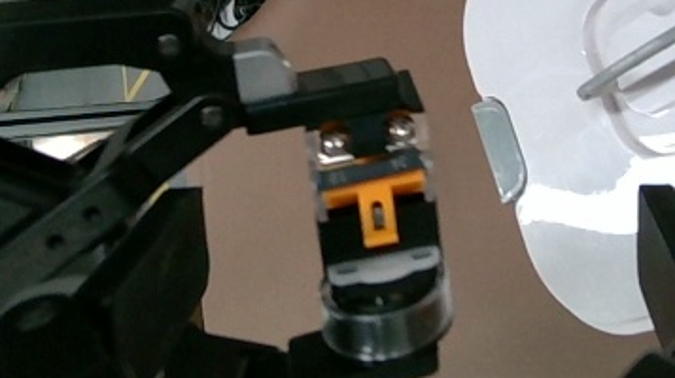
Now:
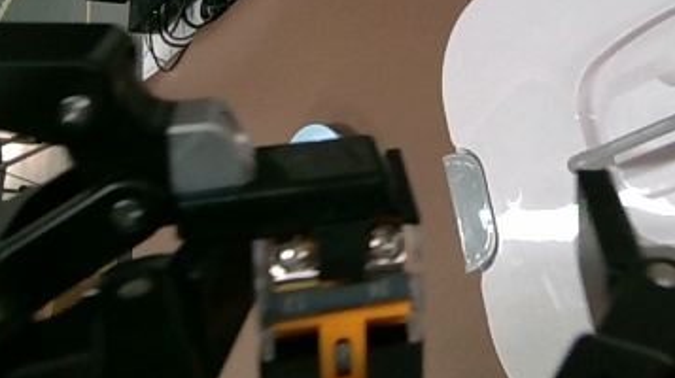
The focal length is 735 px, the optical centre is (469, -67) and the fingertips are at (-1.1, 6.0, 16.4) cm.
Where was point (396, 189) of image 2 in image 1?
[405, 89]
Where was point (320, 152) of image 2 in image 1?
[347, 70]
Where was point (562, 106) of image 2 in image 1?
[570, 46]
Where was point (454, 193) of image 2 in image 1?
[484, 137]
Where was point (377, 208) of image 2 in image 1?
[391, 104]
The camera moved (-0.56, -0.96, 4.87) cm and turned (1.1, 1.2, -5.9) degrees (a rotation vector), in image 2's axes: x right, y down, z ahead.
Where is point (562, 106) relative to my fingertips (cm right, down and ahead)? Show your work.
Same point in image 1: (570, 46)
Lens distortion: small
Without the rotation = (570, 46) rotated by (-1.1, -1.2, 5.9) degrees = (542, 69)
Disparity in y = 69 - 106 = -37 px
Pixels from centre = 69 - (-67) = 136 px
Depth = (focal length * move down - pixels from centre * move ahead) / disparity = (735 * (-0.96) - 136 * 4.87) / (-37) = (-705.6 - 662.32) / (-37) = -1367.92 / (-37) = 37.0 cm
Right of the camera = (x - centre x) * depth / focal length = (562 - 469) * 37.0 / 735 = 4.7 cm
Down from the camera = (y - centre y) * depth / focal length = (106 - (-67)) * 37.0 / 735 = 8.7 cm
Offset = (right, down, depth) - fingertips = (4.7, 8.7, 37.0) - (-1.1, 6.0, 16.4) = (5.8, 2.7, 20.6) cm
Is that point where the fingertips would close? no
